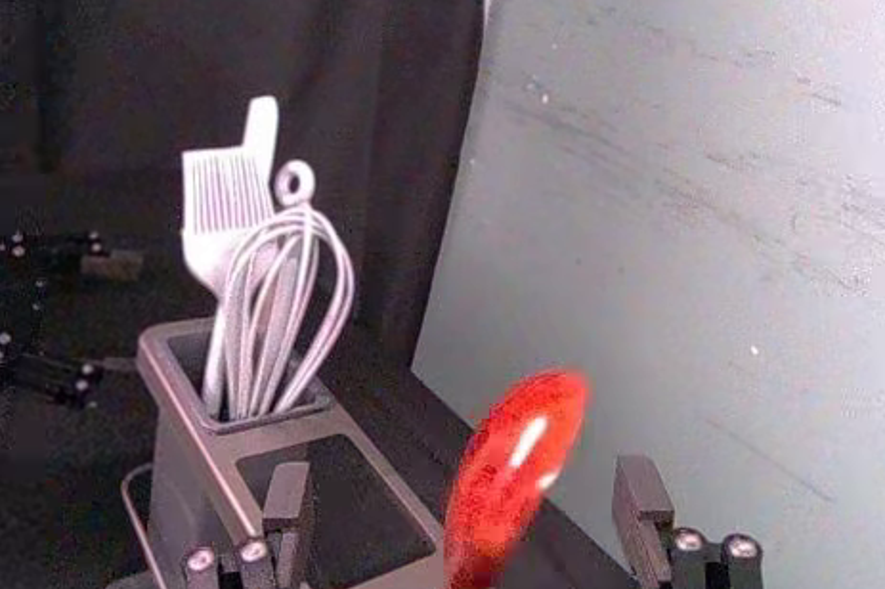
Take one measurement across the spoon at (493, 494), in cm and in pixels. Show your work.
Physical size: about 2.3 cm
Edges: (457, 476), (533, 515)
Apparent size = sqrt((533 - 457)^2 + (515 - 476)^2) = 85 px
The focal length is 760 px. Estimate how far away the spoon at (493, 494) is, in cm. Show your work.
Distance from the camera = focal length * physical size / apparent size = 760 * 2.3 / 85 = 20.6 cm
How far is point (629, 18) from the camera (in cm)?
76.7
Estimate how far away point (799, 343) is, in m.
0.664
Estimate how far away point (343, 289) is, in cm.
27.0
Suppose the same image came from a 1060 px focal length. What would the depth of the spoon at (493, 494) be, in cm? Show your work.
Distance from the camera = focal length * physical size / apparent size = 1060 * 2.3 / 85 = 28.7 cm
